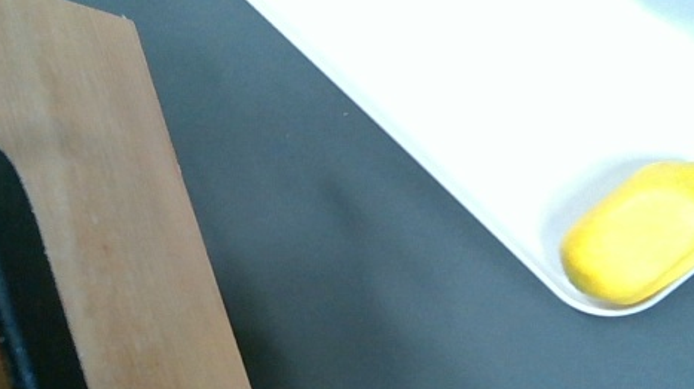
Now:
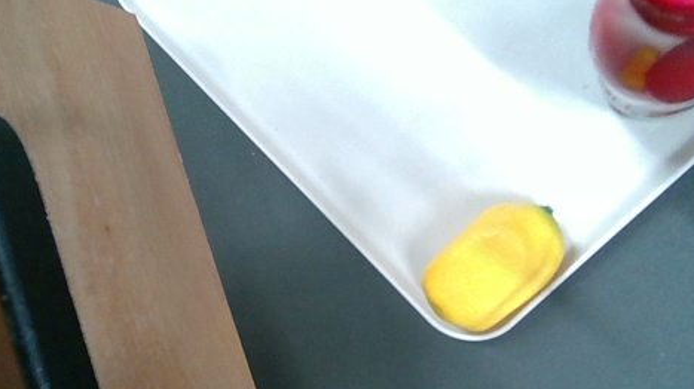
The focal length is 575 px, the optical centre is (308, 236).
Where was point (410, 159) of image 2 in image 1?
[541, 117]
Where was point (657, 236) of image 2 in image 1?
out of view
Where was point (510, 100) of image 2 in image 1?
[663, 47]
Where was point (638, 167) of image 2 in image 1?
out of view
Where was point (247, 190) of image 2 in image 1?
[345, 157]
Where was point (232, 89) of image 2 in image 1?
[329, 47]
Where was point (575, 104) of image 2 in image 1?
out of view
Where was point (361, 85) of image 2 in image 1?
[483, 37]
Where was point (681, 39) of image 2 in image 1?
out of view
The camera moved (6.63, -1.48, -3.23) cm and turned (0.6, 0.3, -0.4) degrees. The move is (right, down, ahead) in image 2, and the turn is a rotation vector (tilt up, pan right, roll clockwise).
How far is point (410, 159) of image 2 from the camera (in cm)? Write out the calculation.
Match in image 1: (541, 117)
Lens distortion: small
Corrected for the turn = (541, 117) rotated by (-0.6, -0.3, 0.4) degrees = (538, 125)
Disparity in x = 538 - 410 = 128 px
Pixels from centre = 538 - 308 = 230 px
Depth = (focal length * move right - pixels from centre * move ahead) / disparity = (575 * 6.63 - 230 * (-3.23)) / 128 = (3812.25 - (-742.9)) / 128 = 4555.15 / 128 = 35.6 cm
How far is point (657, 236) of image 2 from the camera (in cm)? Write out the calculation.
Match in image 1: out of view, so can't triangulate
Depth by eye ~ 30.0 cm
